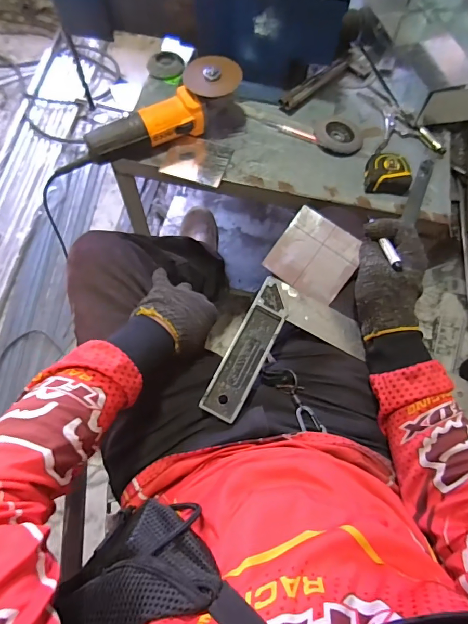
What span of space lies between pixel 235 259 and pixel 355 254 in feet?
2.015

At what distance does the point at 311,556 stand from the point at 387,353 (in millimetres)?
243

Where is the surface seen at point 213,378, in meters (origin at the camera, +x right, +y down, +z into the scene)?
(-0.024, 0.080, 0.470)

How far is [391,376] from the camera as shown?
44.0 centimetres

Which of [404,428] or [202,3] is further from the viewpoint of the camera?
[202,3]

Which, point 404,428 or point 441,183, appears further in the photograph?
point 441,183

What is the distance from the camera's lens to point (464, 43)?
858 mm

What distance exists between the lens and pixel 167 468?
1.455ft

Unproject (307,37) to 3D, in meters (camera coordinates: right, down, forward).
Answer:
(0.130, -0.487, 0.696)

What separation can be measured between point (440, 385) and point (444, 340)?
84.1cm

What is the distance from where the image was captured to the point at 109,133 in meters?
0.655

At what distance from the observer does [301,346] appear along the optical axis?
522 mm

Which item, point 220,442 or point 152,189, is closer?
point 220,442

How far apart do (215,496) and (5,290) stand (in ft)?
3.500

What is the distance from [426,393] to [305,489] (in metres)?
0.171

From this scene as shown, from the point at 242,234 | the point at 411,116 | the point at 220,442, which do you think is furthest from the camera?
the point at 242,234

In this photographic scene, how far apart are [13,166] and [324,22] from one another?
1.142 meters

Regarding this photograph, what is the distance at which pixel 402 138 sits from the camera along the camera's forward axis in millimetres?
741

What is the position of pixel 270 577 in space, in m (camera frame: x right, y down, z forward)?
(0.025, 0.182, 0.269)

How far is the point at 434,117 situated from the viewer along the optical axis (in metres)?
0.735

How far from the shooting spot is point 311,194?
68.5 cm

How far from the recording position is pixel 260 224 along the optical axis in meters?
1.142

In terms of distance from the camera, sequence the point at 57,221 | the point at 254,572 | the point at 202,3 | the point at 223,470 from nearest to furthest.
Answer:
the point at 254,572 → the point at 223,470 → the point at 202,3 → the point at 57,221
